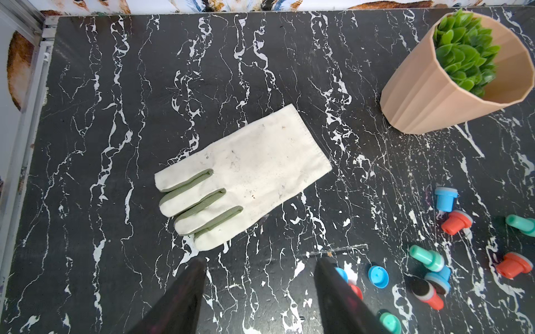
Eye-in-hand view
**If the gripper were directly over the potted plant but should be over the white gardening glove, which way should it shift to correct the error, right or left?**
left

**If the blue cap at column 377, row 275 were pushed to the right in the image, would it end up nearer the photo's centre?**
no

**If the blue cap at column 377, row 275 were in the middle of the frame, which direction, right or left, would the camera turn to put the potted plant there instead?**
right

